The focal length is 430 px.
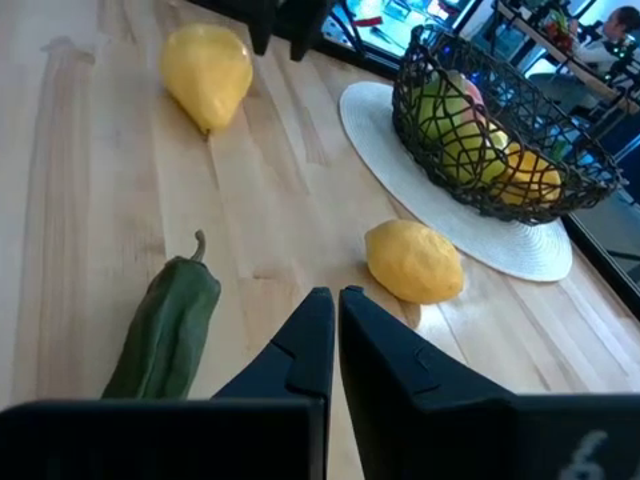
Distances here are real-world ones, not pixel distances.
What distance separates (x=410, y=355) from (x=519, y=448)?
35 mm

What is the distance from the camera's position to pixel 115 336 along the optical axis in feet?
0.674

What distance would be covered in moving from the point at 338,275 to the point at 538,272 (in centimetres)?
27.5

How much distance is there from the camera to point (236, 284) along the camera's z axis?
0.870ft

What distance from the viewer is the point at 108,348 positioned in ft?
0.657

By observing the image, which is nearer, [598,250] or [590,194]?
[590,194]

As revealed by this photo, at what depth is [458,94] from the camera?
444mm

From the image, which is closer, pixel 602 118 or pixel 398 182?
pixel 398 182

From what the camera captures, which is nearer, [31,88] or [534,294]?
[31,88]

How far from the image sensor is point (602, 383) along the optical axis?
0.399 metres

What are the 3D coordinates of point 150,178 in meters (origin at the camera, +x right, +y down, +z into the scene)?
(-0.115, -0.042, 0.289)

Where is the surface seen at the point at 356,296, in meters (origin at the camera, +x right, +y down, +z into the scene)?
(0.008, 0.013, 0.096)

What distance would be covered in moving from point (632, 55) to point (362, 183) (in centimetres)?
343.3

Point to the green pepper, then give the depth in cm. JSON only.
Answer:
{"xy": [163, 334], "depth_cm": 18.6}

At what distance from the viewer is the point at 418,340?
0.249ft

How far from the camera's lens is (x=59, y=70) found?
1.035ft

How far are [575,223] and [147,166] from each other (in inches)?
22.86

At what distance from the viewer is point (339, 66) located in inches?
24.18
